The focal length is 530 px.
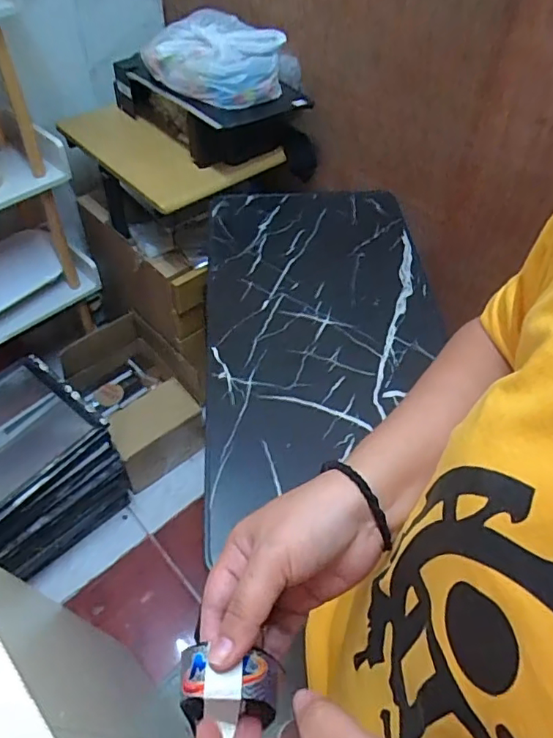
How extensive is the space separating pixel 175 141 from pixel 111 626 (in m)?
1.12

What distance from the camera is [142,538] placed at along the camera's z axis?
134.7cm

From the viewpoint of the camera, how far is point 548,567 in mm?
199

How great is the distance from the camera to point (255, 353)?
0.83m

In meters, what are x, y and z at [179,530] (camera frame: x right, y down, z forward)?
(-0.248, 0.412, 1.354)

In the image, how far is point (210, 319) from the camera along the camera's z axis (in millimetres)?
922

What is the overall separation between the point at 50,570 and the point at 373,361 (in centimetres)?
92.5

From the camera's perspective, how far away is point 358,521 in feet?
0.99

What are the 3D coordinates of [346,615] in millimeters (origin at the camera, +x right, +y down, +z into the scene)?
(46, 162, 352)

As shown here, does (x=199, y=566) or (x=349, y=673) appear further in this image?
(x=199, y=566)

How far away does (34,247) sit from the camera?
1263 millimetres

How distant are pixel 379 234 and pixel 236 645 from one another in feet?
2.93

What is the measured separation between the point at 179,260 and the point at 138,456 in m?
0.50

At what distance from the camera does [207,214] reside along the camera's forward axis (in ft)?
3.93

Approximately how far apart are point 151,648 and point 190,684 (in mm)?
1040

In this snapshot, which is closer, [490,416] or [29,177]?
[490,416]

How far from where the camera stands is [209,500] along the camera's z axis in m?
0.69

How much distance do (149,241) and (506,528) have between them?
3.667 feet

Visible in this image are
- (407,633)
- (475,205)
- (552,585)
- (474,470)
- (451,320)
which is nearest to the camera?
(552,585)

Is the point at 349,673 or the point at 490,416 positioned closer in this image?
the point at 490,416

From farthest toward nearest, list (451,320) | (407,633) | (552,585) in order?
1. (451,320)
2. (407,633)
3. (552,585)

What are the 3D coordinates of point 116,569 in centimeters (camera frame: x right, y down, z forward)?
(-38.8, 48.5, 128.1)

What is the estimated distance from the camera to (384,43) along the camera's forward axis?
1036 millimetres
